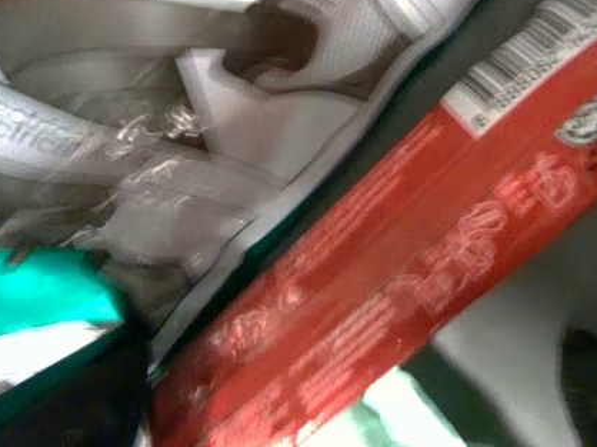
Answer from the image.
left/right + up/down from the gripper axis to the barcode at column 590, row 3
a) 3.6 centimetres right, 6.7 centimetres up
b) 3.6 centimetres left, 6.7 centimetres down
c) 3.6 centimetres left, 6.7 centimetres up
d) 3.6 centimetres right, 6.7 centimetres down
a)
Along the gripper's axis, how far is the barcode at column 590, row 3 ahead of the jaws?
0.5 centimetres
